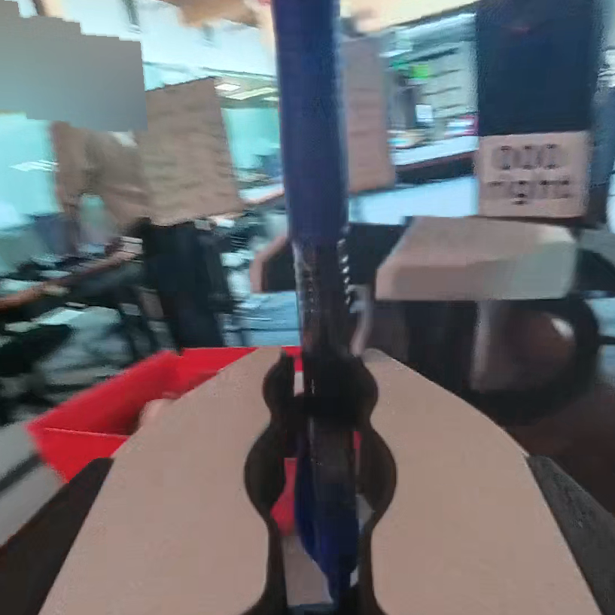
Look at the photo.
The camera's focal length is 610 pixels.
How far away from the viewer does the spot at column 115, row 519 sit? 8.1cm
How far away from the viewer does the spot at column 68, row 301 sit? 274.6cm
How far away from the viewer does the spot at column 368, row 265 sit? 15.3cm
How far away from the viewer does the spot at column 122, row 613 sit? 6.6cm
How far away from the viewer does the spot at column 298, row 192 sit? 11.2cm
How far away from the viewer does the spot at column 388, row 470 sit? 9.1cm
